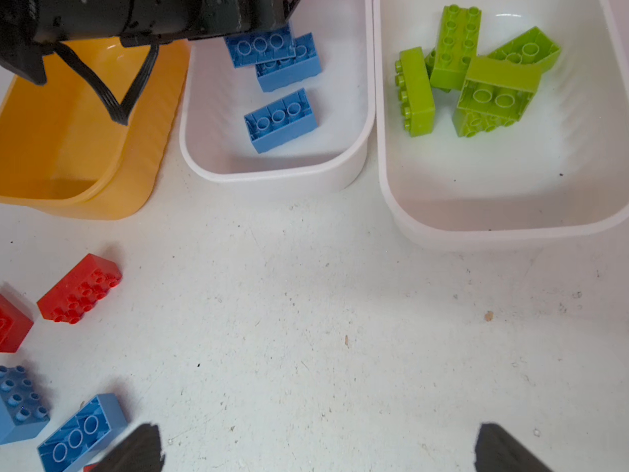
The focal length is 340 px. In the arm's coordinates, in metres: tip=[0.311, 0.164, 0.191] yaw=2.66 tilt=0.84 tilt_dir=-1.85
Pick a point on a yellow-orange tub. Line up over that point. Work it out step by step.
Yellow-orange tub: at (58, 157)
Going straight down, the gripper lands at: (362, 402)
Error right in the picture ≈ -0.335 m
Error up in the picture ≈ 0.246 m
Picture right, in the arm's axes = (cos(yaw), sin(yaw)) = (cos(2.66), sin(2.66)) = (-0.886, 0.463)
Picture up, in the arm's axes = (-sin(yaw), cos(yaw)) = (-0.463, -0.886)
Move = error right · picture right + error up · picture up = -0.335 · (-0.886, 0.463) + 0.246 · (-0.463, -0.886) = (0.183, -0.373) m
Target = tip + move = (0.311, 0.164) + (0.183, -0.373) = (0.494, -0.209) m
Length of the move = √(0.183² + (-0.373)²) = 0.415 m
Already lined up (within 0.02 m)? 0.415 ≥ 0.02, so no
